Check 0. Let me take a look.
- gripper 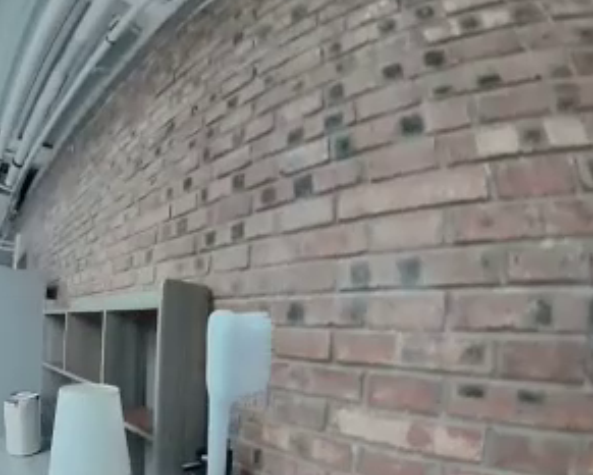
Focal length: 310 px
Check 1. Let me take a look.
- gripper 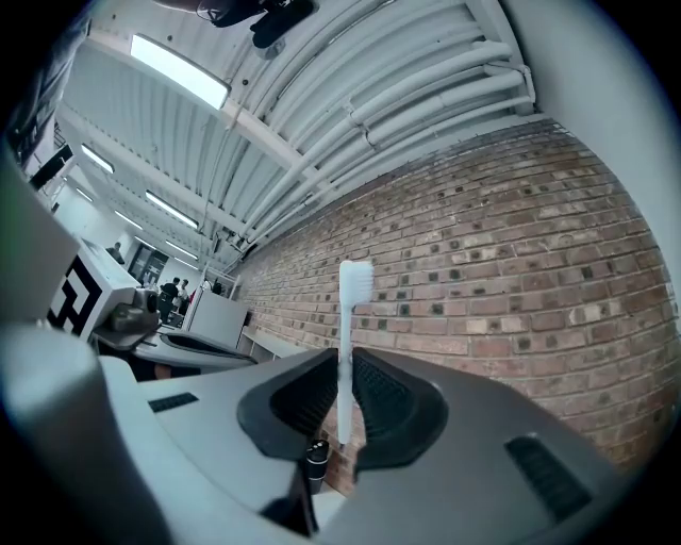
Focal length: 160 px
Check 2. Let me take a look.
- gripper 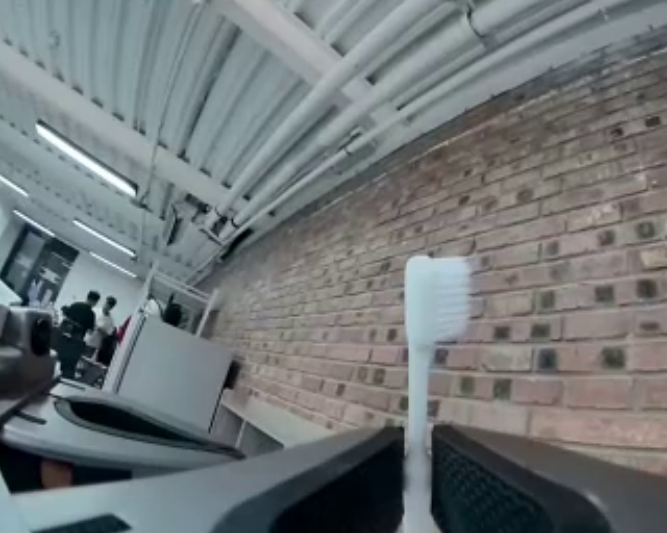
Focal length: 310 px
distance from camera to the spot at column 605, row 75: 59.5 centimeters
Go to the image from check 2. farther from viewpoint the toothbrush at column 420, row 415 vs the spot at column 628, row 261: the spot at column 628, row 261
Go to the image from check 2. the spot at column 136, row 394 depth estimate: 136.4 centimeters
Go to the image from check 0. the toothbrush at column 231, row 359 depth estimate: 9.1 centimeters
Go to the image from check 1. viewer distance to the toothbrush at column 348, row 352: 10.7 centimeters
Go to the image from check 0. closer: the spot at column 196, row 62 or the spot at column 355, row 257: the spot at column 355, row 257
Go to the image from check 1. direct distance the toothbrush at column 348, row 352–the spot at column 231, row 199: 279.8 centimeters
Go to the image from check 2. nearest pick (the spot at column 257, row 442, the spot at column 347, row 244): the spot at column 257, row 442
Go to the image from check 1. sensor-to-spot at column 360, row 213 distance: 101.1 centimeters
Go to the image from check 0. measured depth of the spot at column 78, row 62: 124.8 centimeters
